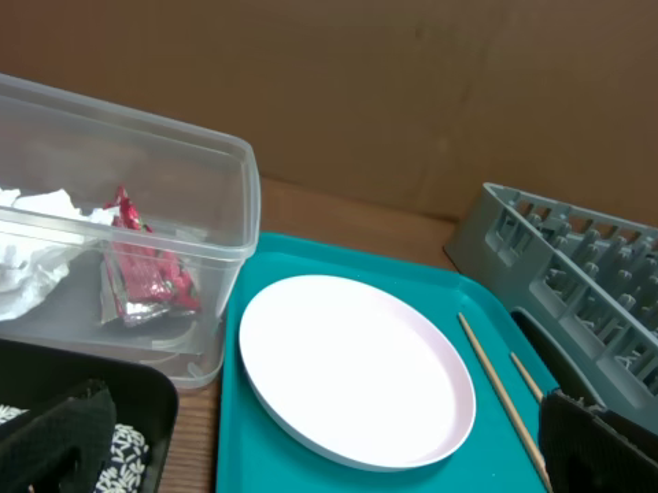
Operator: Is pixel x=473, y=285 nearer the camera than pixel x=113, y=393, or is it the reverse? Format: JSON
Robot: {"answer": "pixel x=113, y=393"}
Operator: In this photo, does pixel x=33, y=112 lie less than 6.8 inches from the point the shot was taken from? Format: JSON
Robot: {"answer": false}
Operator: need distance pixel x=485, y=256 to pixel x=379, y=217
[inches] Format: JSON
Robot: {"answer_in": 6.4}
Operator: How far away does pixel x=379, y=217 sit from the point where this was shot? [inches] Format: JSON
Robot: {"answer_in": 24.9}
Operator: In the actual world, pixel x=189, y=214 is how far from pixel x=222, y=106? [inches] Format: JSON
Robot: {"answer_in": 7.8}
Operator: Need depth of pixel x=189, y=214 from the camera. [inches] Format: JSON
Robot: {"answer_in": 16.6}
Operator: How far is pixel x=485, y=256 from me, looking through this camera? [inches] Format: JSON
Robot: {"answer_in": 21.2}
